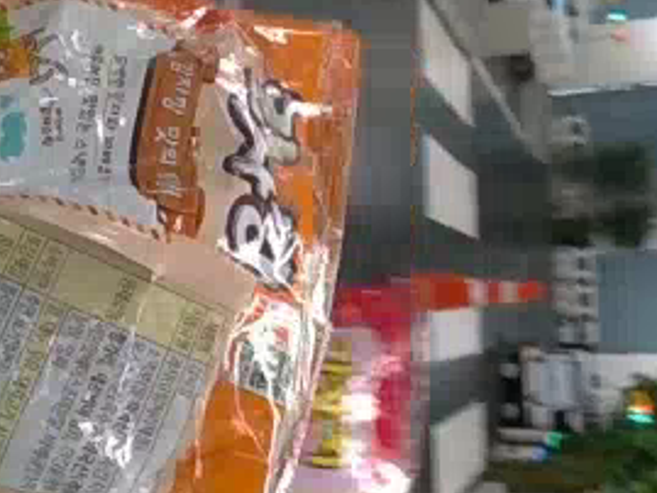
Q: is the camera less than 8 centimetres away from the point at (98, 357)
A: no
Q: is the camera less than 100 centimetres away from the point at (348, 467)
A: yes
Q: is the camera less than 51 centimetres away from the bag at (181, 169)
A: yes
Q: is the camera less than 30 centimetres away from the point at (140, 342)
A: yes
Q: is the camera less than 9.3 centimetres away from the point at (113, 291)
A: no
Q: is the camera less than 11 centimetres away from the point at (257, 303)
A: no
